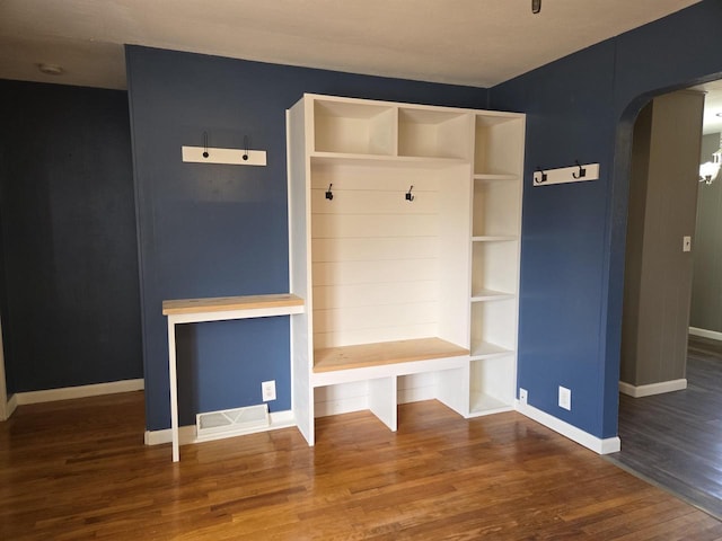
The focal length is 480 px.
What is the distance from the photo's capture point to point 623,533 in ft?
7.06

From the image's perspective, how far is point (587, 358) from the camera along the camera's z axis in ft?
9.64

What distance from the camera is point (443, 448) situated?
9.75 feet

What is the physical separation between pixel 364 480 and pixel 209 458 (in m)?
0.95

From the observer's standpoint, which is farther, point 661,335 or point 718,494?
point 661,335

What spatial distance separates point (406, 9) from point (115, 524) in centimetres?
279

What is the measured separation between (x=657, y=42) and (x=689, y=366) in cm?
340

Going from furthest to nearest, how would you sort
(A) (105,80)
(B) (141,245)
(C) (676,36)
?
(A) (105,80)
(B) (141,245)
(C) (676,36)

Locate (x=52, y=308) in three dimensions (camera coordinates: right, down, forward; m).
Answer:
(-2.39, 0.29, 3.71)

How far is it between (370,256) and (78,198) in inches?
91.3

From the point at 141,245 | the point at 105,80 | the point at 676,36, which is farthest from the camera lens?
the point at 105,80

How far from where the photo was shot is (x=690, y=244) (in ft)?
13.0

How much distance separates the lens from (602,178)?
9.15ft

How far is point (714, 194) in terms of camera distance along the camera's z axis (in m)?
5.53

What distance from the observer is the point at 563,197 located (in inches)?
121

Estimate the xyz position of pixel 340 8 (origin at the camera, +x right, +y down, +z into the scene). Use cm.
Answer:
(-10, -127, 232)

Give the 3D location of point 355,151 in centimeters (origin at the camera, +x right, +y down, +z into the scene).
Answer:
(-4, -83, 333)

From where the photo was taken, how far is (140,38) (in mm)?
2713

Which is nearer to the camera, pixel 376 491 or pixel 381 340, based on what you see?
pixel 376 491

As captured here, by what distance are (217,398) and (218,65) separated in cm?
213

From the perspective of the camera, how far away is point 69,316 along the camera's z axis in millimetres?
3760

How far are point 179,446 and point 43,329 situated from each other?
1650mm

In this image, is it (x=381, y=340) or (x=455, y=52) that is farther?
(x=381, y=340)
